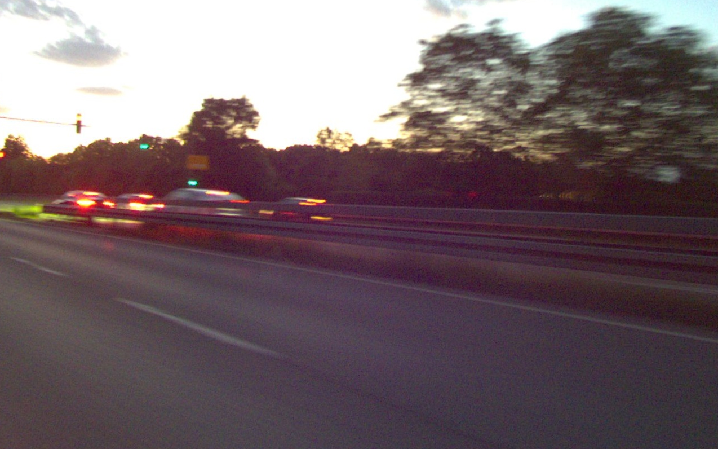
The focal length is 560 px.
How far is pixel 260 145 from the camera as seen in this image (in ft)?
190

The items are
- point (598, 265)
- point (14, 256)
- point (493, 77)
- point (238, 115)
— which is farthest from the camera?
point (238, 115)

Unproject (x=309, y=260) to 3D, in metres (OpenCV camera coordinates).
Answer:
(-1.07, 0.73, 11.80)

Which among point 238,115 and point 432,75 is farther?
point 238,115

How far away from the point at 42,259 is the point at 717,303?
1164 centimetres

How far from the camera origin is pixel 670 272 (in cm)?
685

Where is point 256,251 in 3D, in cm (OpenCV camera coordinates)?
(-228, 58, 1243)

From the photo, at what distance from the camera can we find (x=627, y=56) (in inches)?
1343

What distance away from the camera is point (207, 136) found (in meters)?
50.1

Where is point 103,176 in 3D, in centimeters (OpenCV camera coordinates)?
(-3256, -585, 6937)

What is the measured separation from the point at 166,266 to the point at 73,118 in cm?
3019

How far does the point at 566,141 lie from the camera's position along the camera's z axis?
28.3 meters

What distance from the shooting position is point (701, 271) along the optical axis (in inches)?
261

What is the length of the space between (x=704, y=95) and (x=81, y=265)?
27610 millimetres

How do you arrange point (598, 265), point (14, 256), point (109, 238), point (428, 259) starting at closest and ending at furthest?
point (598, 265)
point (428, 259)
point (14, 256)
point (109, 238)

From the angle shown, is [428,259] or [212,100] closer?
[428,259]

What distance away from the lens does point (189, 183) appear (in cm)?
5809

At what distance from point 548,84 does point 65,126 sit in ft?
105

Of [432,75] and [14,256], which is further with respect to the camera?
[432,75]

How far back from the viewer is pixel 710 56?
96.4 feet

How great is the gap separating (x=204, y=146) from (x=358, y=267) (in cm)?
4401

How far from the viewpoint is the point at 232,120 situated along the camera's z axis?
173 ft

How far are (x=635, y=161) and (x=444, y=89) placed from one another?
12413mm
